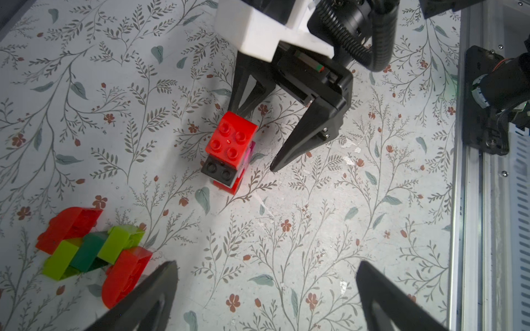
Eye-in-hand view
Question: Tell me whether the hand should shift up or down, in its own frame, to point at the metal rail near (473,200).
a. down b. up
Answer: a. down

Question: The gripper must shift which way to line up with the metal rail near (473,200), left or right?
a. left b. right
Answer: b. right

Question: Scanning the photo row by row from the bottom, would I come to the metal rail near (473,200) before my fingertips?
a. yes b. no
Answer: b. no

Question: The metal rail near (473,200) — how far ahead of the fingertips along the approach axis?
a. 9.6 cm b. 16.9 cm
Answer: b. 16.9 cm

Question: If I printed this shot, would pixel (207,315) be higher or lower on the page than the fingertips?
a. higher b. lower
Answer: b. lower

